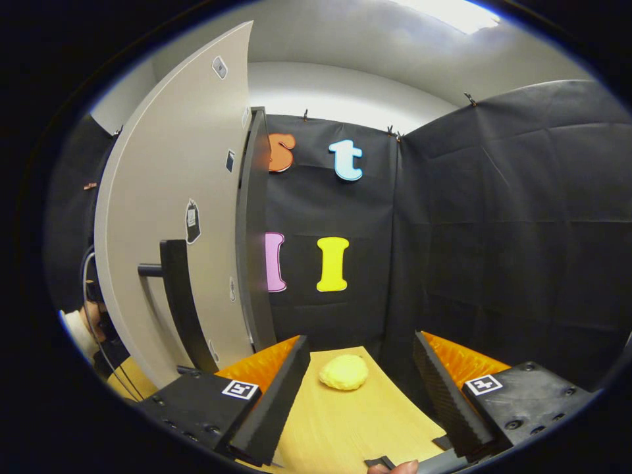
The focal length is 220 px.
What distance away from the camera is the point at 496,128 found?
1.449 feet

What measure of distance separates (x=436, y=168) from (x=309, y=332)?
100.8cm

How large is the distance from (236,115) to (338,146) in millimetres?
742

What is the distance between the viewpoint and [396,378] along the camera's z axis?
0.85 m

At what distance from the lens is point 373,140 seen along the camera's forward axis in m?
1.01

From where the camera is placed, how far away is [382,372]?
1.855 feet

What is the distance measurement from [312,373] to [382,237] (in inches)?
29.60

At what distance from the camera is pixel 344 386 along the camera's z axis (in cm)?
48.8

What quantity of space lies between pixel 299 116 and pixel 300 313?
107.0 cm

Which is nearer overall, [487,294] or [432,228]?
[487,294]

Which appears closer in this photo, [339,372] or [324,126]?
[339,372]

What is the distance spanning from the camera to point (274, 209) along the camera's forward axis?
0.88 metres

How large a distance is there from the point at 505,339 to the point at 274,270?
911mm

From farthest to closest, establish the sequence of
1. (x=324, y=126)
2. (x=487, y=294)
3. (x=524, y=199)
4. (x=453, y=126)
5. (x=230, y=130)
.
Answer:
1. (x=324, y=126)
2. (x=453, y=126)
3. (x=487, y=294)
4. (x=524, y=199)
5. (x=230, y=130)

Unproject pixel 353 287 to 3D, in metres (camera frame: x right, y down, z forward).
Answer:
(0.169, 0.268, 0.961)

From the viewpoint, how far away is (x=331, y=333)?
937 millimetres

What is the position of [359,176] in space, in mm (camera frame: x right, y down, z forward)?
(197, -332, 966)

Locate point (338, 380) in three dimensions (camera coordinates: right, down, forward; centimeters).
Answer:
(3.9, 48.0, 49.8)

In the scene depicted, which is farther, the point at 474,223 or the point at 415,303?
the point at 415,303

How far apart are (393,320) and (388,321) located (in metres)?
0.04

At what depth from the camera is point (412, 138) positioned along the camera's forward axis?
89.2 centimetres

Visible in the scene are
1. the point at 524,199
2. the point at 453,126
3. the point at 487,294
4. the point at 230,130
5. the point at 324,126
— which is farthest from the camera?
the point at 324,126

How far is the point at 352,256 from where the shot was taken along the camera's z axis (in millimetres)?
959
